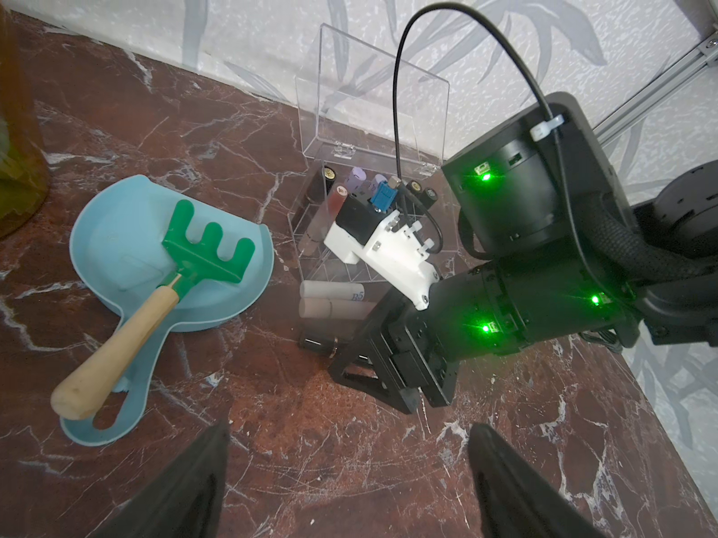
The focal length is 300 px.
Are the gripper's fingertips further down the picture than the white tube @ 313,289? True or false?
True.
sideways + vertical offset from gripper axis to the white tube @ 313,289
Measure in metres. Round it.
It's 0.03 m to the left and 0.07 m down.
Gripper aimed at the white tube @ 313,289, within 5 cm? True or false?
false
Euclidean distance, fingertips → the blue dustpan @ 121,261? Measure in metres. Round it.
It's 0.24 m.
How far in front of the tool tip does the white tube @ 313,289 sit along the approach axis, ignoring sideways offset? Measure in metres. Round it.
It's 0.20 m.
